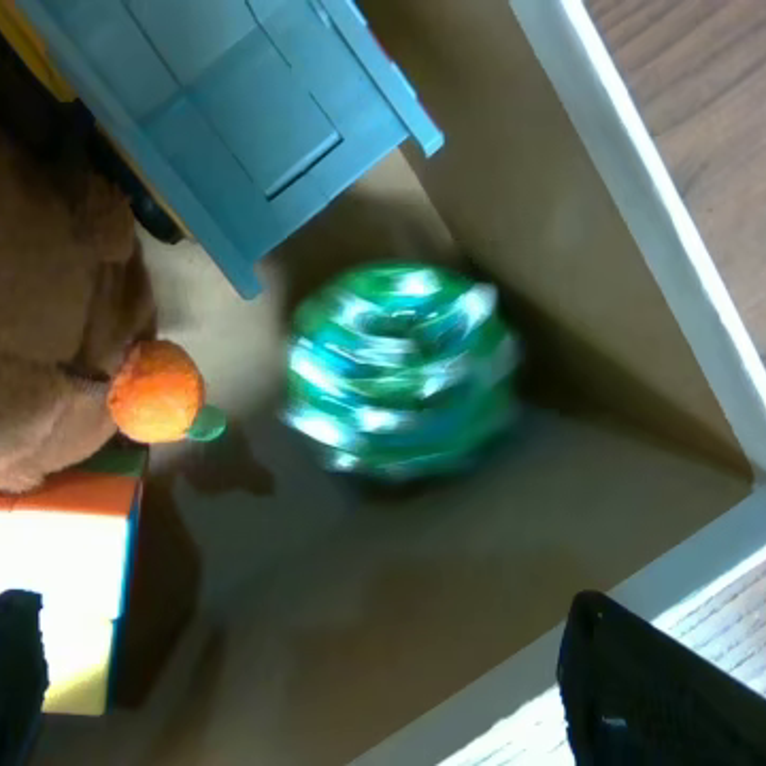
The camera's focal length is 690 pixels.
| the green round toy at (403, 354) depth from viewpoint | 18 centimetres |
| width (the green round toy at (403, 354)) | 6 centimetres |
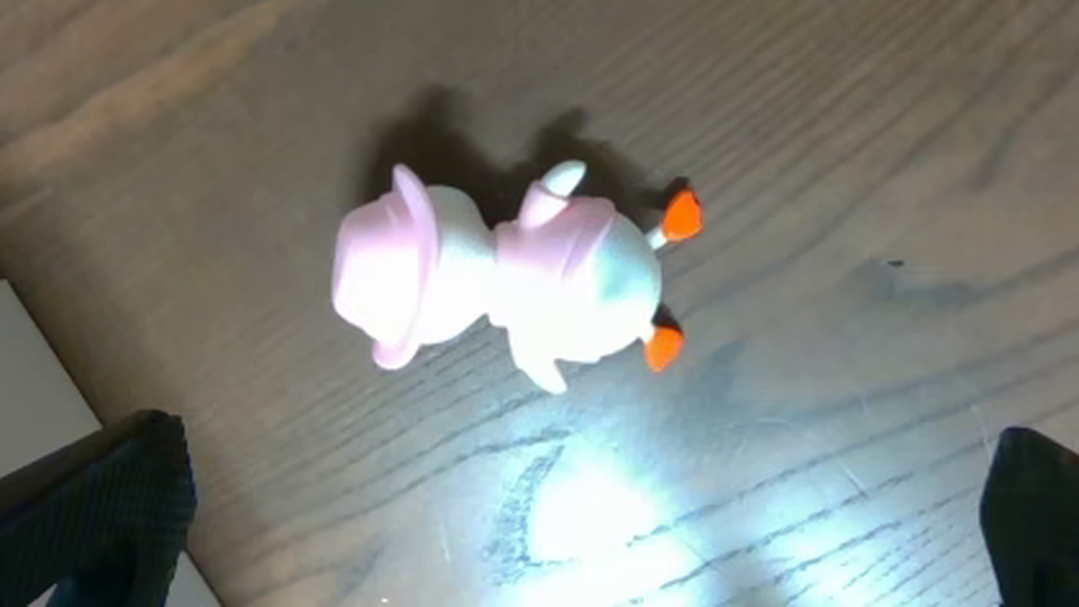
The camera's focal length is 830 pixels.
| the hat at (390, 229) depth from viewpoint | 26 centimetres |
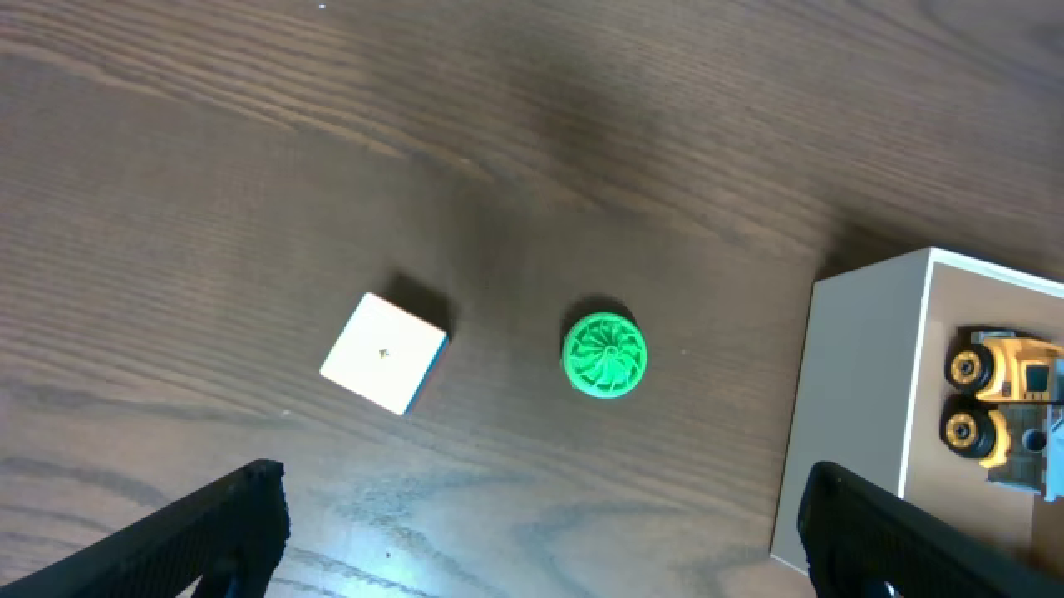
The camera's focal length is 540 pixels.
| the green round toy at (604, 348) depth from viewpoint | 33 centimetres |
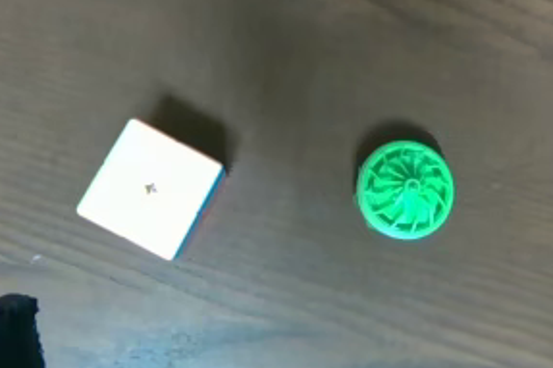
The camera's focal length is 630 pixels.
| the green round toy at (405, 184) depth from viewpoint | 33 centimetres |
